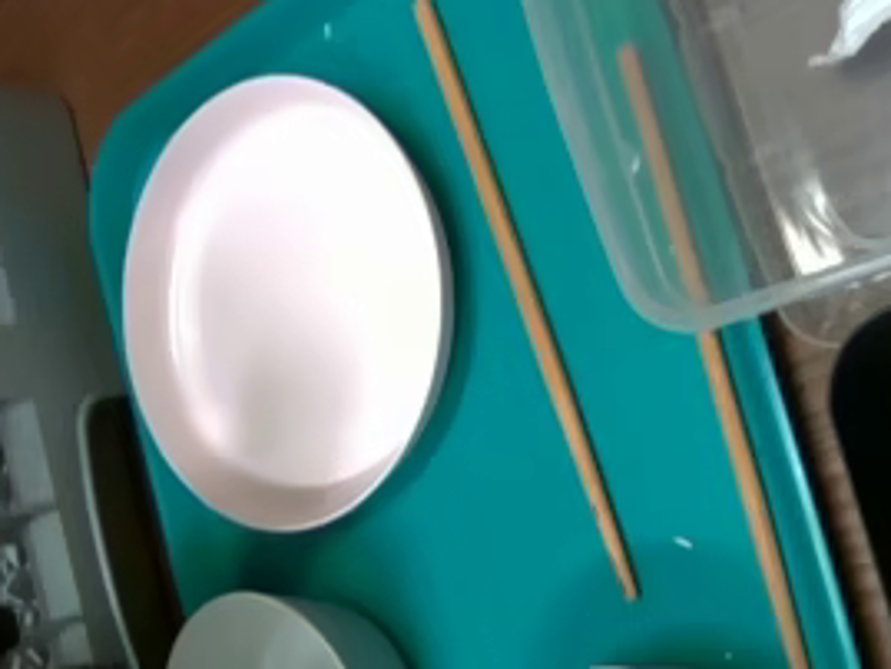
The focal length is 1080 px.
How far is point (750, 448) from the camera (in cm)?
35.4
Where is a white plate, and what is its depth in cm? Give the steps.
Position in the image: (283, 256)
Opposite edges: (286, 77), (286, 528)
Apparent size = 528 − 77 = 451 px
Real size ≈ 18.3 cm
Depth = focal length × real size ÷ apparent size = 1080 × 18.3 ÷ 451 = 43.8 cm
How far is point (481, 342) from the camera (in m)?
0.411
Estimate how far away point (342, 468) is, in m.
0.448
